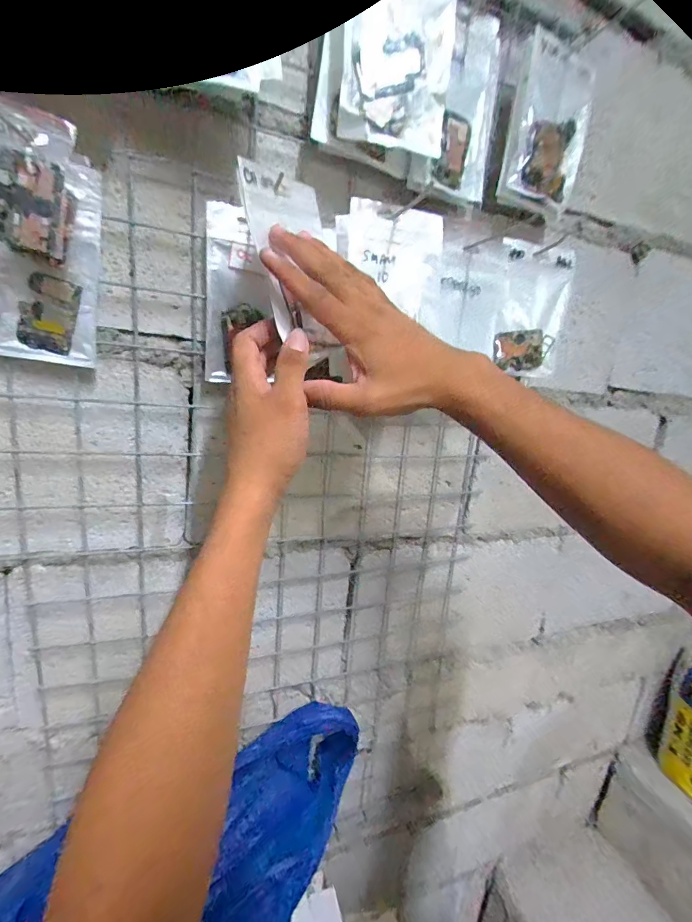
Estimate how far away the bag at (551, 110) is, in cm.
46.2
